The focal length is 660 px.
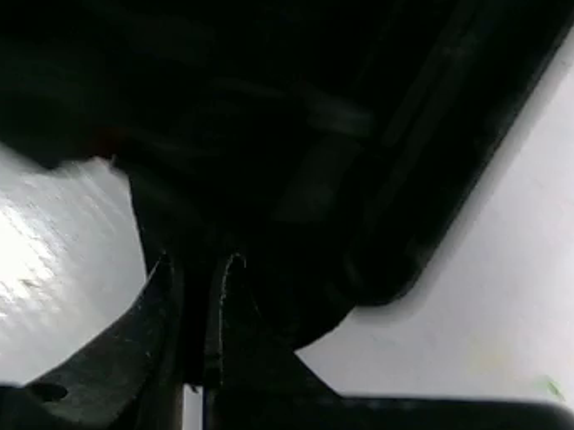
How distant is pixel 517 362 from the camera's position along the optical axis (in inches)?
6.70

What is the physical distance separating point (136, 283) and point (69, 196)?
27 millimetres

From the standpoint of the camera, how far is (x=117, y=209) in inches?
6.21

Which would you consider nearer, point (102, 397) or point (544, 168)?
point (102, 397)

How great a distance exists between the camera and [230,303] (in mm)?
111

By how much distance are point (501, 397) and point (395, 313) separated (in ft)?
0.111

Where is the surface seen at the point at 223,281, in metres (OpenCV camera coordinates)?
(-0.012, 0.012, 0.122)

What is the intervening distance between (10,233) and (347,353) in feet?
0.287

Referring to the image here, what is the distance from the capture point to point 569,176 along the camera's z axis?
0.171 m

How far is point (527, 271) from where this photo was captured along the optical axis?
17.0 centimetres

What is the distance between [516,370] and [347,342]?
0.141 feet

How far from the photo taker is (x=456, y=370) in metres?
0.168

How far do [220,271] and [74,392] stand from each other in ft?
0.188

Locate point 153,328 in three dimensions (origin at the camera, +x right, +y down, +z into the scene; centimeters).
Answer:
(-2.0, 1.7, 9.8)

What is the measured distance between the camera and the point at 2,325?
15.5cm

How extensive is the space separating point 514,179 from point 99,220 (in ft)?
0.339

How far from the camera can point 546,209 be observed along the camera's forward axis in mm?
171

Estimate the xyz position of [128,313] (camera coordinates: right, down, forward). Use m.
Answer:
(-0.025, 0.016, 0.104)

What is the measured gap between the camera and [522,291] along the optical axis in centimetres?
17.0
